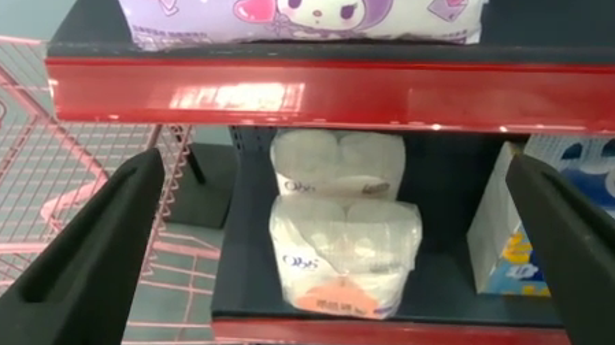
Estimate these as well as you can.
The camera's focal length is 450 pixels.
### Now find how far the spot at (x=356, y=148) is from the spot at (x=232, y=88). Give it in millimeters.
~293 millimeters

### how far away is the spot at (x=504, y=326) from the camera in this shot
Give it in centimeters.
~58.0 centimeters

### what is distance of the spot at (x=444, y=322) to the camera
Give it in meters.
~0.582 meters

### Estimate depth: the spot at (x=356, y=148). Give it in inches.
~21.1 inches

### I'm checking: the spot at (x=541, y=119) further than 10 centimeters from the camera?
yep

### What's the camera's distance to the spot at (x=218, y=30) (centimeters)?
~24.2 centimeters

